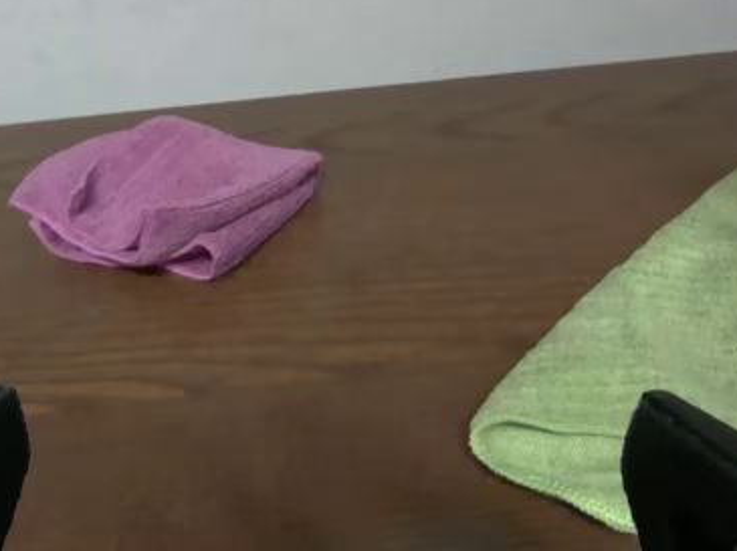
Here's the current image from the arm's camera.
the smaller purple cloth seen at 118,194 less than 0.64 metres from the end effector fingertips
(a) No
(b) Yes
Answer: (b) Yes
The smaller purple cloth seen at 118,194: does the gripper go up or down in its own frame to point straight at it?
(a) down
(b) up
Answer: (a) down
